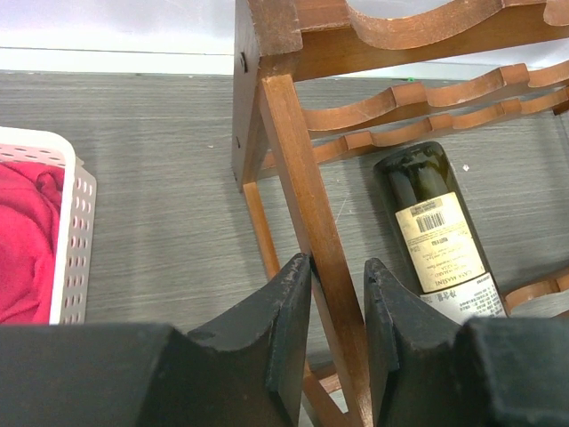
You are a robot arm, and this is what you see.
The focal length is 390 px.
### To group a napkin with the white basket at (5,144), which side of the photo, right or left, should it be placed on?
Left

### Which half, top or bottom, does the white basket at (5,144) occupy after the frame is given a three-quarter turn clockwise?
Bottom

